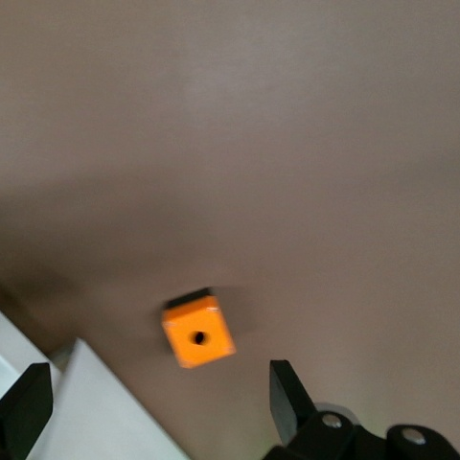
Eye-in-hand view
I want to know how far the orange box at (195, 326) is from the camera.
494 mm
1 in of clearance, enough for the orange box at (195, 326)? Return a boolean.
false
